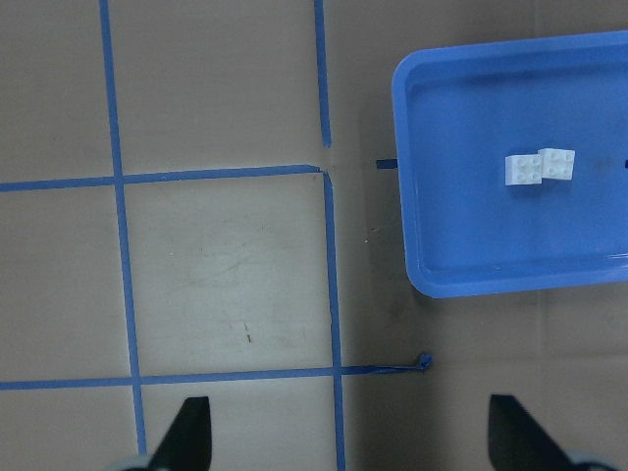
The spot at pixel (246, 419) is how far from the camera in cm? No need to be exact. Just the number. 55
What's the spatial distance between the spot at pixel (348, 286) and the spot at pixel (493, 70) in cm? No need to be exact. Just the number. 29
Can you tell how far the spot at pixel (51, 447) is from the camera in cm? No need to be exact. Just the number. 56
